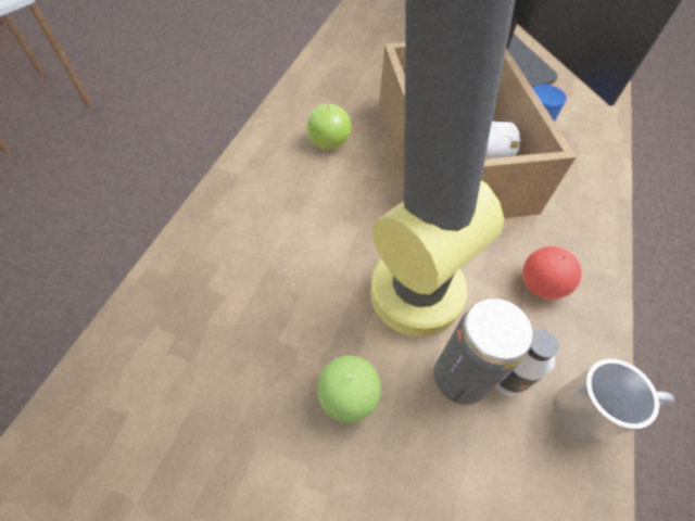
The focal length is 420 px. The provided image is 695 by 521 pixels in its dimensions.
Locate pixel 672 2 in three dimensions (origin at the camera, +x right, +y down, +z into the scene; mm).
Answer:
(422, -335, 545)

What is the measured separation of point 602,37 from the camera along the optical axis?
0.651 meters

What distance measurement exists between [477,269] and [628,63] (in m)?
0.384

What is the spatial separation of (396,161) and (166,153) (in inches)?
52.25

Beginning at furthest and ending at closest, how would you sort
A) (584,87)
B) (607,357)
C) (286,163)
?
1. (584,87)
2. (286,163)
3. (607,357)

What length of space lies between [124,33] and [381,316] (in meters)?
2.420

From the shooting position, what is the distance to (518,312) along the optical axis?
401 mm

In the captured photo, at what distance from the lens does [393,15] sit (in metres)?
0.990

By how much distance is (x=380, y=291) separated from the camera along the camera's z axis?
1.769ft

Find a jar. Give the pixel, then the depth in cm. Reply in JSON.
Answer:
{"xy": [482, 351], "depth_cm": 37.9}

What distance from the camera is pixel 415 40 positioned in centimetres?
28.9

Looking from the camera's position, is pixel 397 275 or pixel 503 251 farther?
pixel 503 251

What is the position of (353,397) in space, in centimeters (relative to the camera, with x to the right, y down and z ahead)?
(0.6, 14.3, 43.8)

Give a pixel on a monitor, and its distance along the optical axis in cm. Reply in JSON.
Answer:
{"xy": [589, 39], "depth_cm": 67.3}

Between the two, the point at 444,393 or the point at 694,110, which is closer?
the point at 444,393

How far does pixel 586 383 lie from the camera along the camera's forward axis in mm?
433

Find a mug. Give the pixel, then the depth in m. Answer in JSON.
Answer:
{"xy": [614, 396], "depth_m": 0.485}

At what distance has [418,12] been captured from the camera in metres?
0.273

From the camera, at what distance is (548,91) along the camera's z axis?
2.322 feet

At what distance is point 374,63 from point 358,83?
0.077 meters
